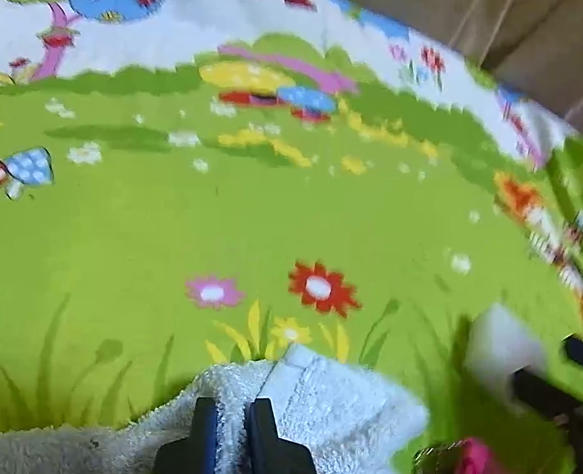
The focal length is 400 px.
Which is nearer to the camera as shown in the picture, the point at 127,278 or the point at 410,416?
the point at 410,416

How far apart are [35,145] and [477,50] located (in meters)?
0.578

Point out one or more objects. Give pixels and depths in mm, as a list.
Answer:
- bright green cartoon-printed bedsheet (133, 232): 185 mm
- pale blue terry towel (319, 412): 130 mm

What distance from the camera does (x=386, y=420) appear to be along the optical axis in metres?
0.131

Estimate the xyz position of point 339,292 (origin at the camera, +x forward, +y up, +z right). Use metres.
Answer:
(0.210, -0.029, 0.026)

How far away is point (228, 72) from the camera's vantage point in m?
0.329

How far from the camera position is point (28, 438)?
0.090m

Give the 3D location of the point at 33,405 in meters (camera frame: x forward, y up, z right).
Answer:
(0.117, -0.061, -0.097)

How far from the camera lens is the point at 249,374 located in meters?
0.138

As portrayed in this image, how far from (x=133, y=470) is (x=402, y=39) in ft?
1.766

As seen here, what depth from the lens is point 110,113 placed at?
0.787 feet

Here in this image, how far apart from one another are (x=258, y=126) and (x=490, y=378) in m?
0.225

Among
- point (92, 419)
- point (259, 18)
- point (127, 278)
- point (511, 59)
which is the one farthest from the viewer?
point (511, 59)

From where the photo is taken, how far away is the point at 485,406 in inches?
7.93

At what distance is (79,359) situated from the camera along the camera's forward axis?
0.136 metres

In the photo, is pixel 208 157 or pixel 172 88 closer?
pixel 208 157

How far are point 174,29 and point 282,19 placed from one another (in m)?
0.121

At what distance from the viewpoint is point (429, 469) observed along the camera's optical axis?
0.162 metres
